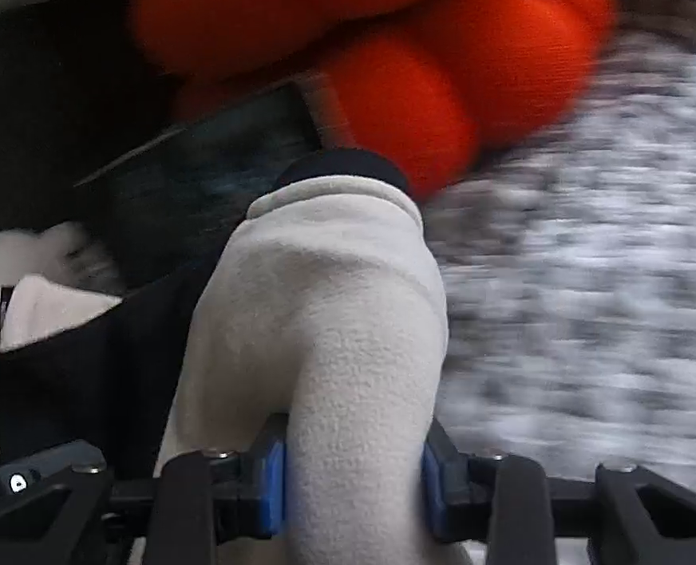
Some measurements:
- the garment near (335, 314) z-depth: 13.7 centimetres
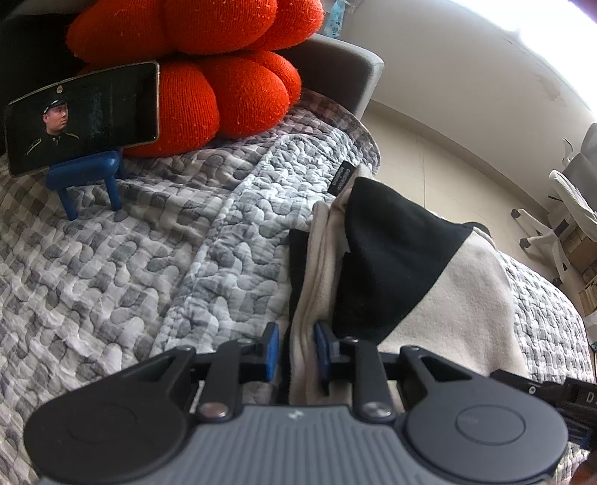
- the blue stand near (90, 175) z-depth: 18.2 centimetres
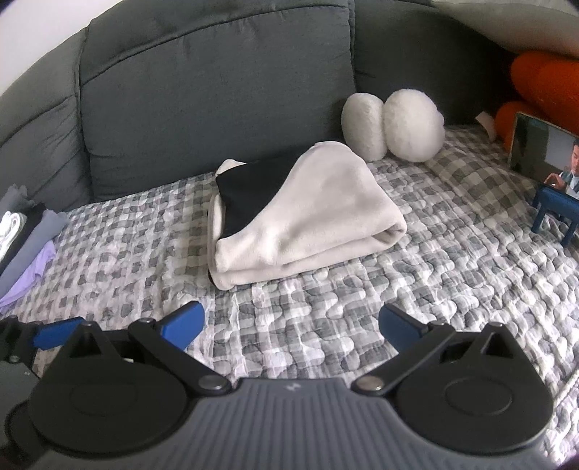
- point (504, 139) z-depth: 35.3 centimetres
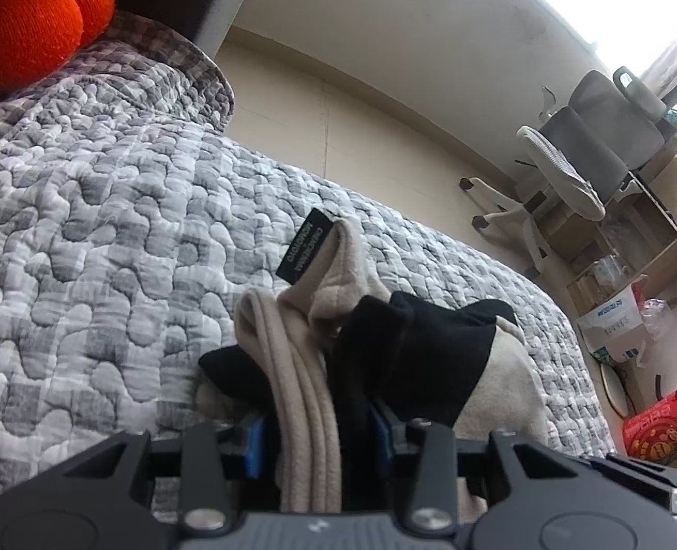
- point (609, 85) z-depth: 138.7 centimetres
